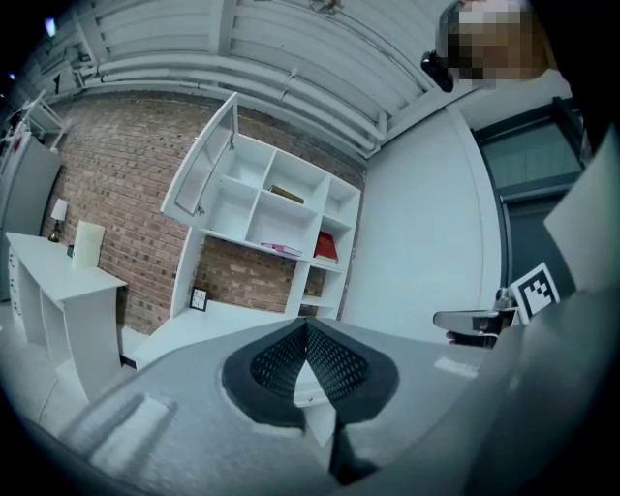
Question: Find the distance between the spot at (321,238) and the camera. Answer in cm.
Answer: 108.8 cm.

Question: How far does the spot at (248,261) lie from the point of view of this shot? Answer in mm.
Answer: 1026 mm.

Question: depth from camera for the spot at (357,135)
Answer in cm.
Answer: 115.3 cm.

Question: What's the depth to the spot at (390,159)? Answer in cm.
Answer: 125.6 cm.

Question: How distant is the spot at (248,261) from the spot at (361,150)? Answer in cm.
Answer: 152.7 cm.

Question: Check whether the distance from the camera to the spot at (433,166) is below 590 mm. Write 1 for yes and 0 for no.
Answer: 0

